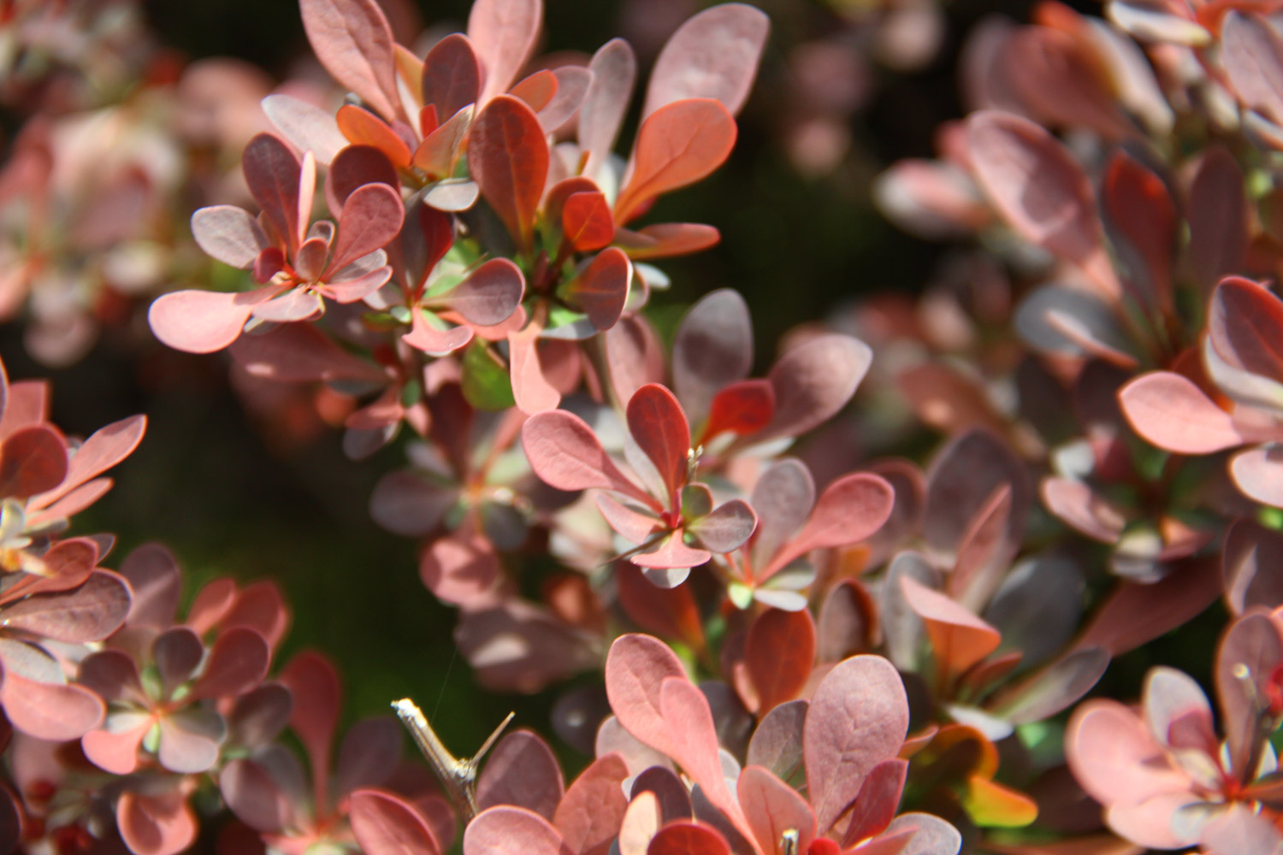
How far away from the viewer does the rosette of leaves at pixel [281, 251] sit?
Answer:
0.165m
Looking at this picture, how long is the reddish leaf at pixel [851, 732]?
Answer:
0.022m
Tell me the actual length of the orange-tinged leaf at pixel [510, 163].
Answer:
0.019m
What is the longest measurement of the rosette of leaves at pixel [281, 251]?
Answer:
0.033m
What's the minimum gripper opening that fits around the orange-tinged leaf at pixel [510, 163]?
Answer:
0.010m
